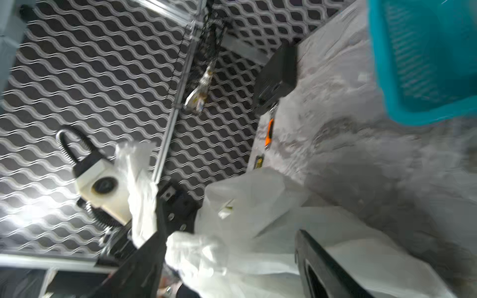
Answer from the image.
**Is the teal perforated basket seen at column 423, row 32 inside 80 centimeters of the manipulator's finger tips? Write 1 for yes and 0 for no.**
1

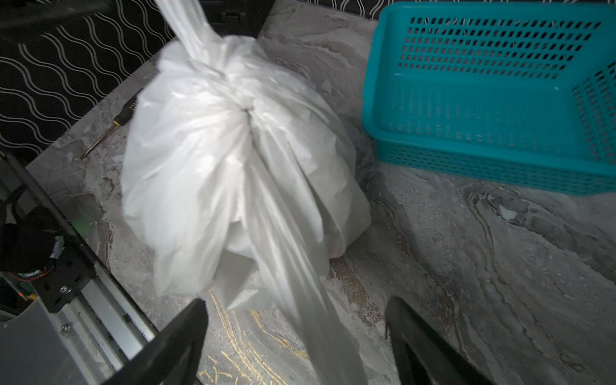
**Is the bag seen at column 244, row 202 inside 2.9 centimeters of the manipulator's finger tips? Write 1 for yes and 0 for no.**
0

